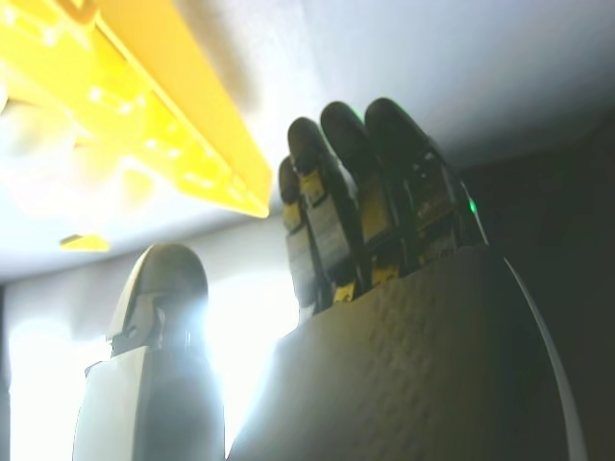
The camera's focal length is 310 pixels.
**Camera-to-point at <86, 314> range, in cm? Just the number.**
40.3

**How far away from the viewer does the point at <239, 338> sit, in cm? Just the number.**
38.6

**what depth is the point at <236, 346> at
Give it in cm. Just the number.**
38.5

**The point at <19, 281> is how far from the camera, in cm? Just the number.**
40.4

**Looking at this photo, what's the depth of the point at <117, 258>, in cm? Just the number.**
40.8

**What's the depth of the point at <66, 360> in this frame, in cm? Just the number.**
39.9

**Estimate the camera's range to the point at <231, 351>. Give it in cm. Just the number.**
38.4

